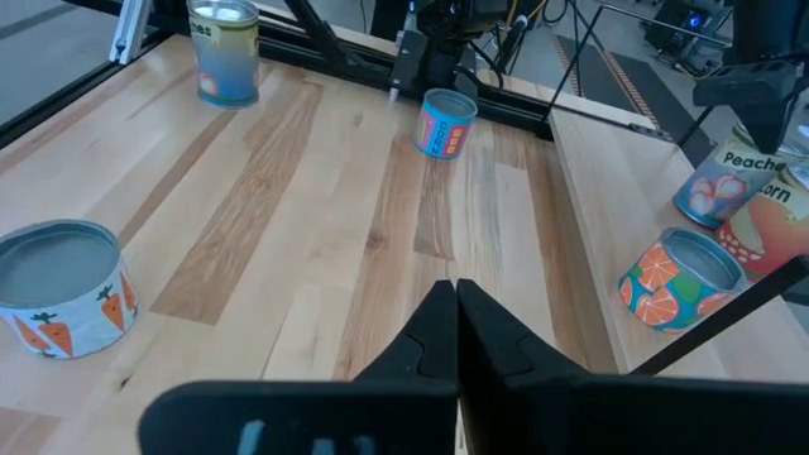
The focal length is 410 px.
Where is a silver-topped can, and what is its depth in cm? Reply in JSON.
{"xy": [237, 87], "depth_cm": 46.5}
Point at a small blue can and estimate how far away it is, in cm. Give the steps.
Position in the image: (448, 114)
Edges: (433, 157), (454, 92)
Span in the image = √((454 - 433)² + (157 - 92)²) = 68 px
Actual span ≈ 8.4 cm
Distance from the camera = focal length · actual span / span in the image = 410 · 8.4 / 68 = 50.6 cm
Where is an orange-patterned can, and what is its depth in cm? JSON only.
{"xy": [762, 234], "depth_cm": 39.0}
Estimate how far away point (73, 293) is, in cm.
22.9
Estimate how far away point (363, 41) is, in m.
0.688
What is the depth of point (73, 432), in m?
0.232
